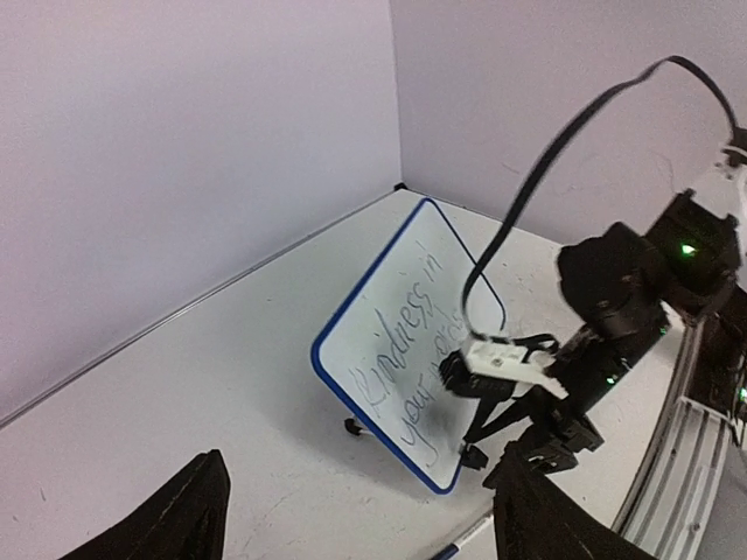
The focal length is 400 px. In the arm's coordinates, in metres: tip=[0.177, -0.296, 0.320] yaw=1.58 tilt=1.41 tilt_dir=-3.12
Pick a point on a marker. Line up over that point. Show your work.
Marker: at (462, 541)
Going straight down, the gripper lands: below the image
Error right in the image ≈ 0.080 m
Error up in the image ≈ 0.069 m
Image right, in the arm's axes = (cos(yaw), sin(yaw)) = (cos(1.58), sin(1.58)) = (-0.009, 1.000)
Image up, in the arm's axes = (-sin(yaw), cos(yaw)) = (-1.000, -0.009)
Move = error right * image right + error up * image up = 0.080 * (-0.009, 1.000) + 0.069 * (-1.000, -0.009) = (-0.070, 0.079) m
Goal = tip + move = (0.177, -0.296) + (-0.070, 0.079) = (0.107, -0.217) m
Distance to move = sqrt((-0.070)^2 + 0.079^2) = 0.106 m
Already lined up (within 0.02 m)? 0.106 >= 0.02, so no
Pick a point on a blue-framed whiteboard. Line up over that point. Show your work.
Blue-framed whiteboard: at (379, 350)
Going straight down, the gripper lands: below the image
Error right in the image ≈ 0.004 m
Error up in the image ≈ 0.197 m
Image right, in the arm's axes = (cos(yaw), sin(yaw)) = (cos(1.58), sin(1.58)) = (-0.009, 1.000)
Image up, in the arm's axes = (-sin(yaw), cos(yaw)) = (-1.000, -0.009)
Move = error right * image right + error up * image up = 0.004 * (-0.009, 1.000) + 0.197 * (-1.000, -0.009) = (-0.197, 0.002) m
Goal = tip + move = (0.177, -0.296) + (-0.197, 0.002) = (-0.020, -0.294) m
Distance to move = sqrt((-0.197)^2 + 0.002^2) = 0.197 m
Already lined up (within 0.02 m)? 0.197 >= 0.02, so no
